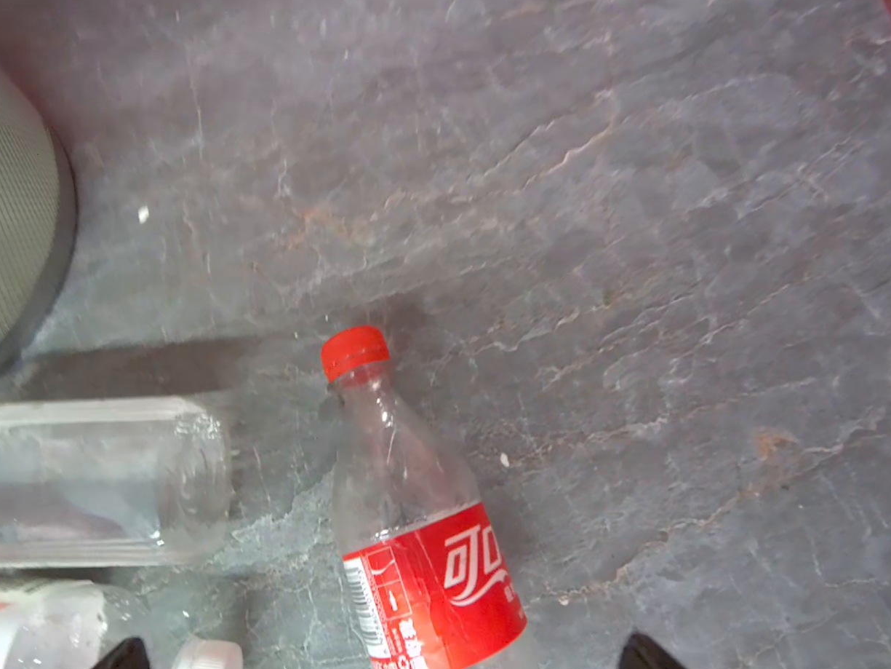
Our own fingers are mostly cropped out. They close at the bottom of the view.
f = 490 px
Moving straight along its axis, the tool tip reaches the level of the white-labelled bottle seen at 34,482 after 9.0 centimetres.
From the fingertips, the distance to the red-and-white label seen at 437,603 comes to 8.3 centimetres.
Horizontally, the white-labelled bottle seen at 34,482 is offset from the gripper to the left.
